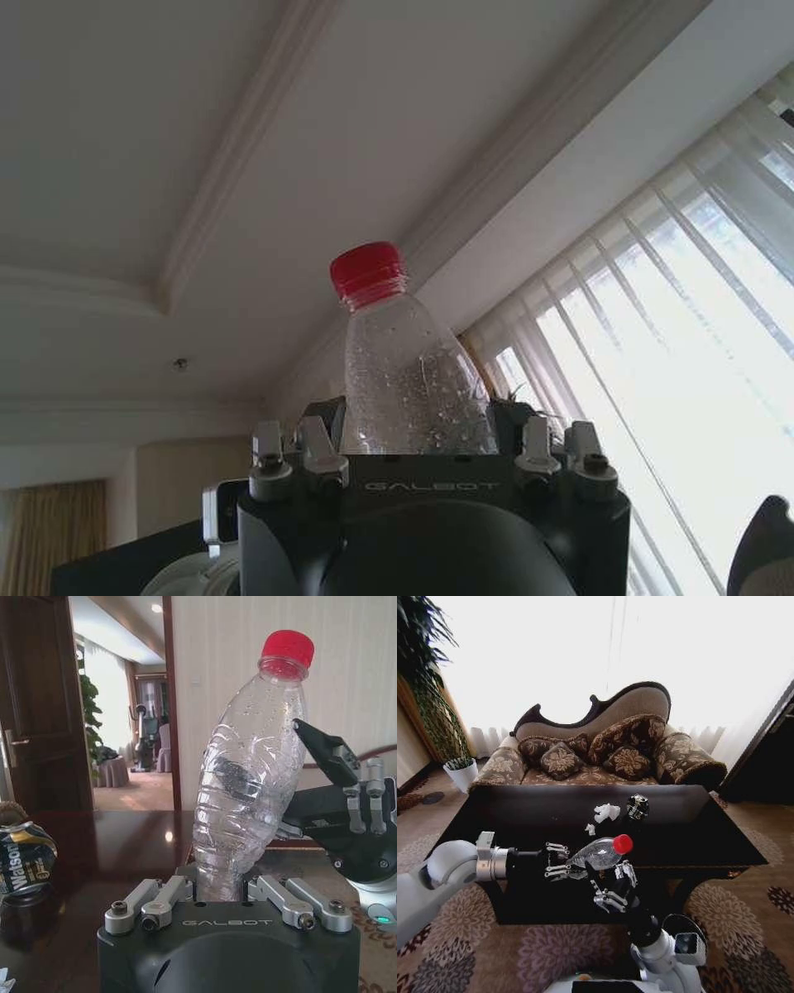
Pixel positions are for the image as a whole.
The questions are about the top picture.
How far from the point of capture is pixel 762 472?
1938mm

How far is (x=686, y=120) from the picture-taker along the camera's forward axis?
80.14 inches

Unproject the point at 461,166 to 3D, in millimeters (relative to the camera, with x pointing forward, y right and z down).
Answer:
(2102, 301, -584)

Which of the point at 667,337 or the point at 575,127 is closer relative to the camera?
the point at 575,127

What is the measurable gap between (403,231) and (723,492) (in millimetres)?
1797

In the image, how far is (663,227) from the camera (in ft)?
7.686

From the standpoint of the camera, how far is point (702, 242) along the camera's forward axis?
219.8 cm

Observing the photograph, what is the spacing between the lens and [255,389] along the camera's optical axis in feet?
10.656

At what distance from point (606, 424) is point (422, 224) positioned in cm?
136.1

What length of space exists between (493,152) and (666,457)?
1.592 m

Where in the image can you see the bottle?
(408, 383)

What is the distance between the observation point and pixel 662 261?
7.627 feet

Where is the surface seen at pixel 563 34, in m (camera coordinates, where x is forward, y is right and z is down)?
(1.672, 0.595, -0.930)

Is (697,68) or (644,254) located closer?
(697,68)

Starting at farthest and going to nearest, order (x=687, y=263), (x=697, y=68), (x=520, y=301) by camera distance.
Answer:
(x=520, y=301) > (x=687, y=263) > (x=697, y=68)

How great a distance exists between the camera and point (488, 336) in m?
3.082

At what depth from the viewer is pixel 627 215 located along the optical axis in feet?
8.132

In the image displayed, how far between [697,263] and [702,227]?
16.7cm
